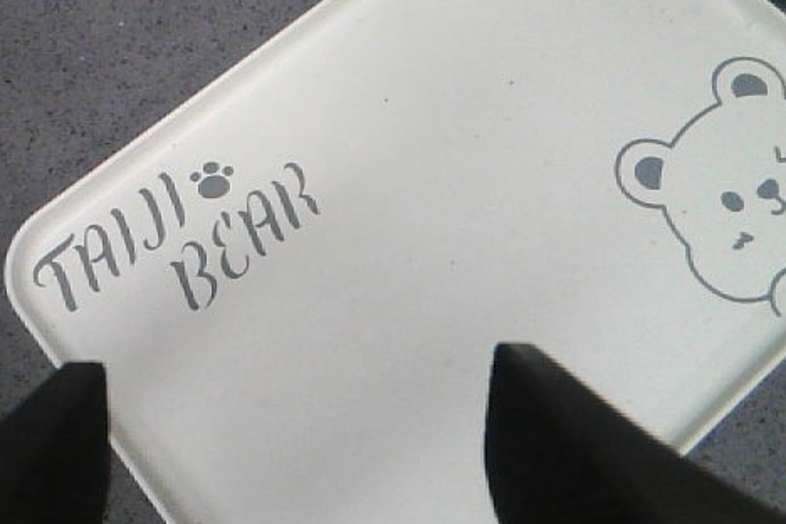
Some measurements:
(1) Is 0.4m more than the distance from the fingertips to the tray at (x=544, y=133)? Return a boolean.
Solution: True
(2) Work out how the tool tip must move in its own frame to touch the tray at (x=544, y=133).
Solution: Right by 0.128m, down by 0.049m, forward by 0.287m
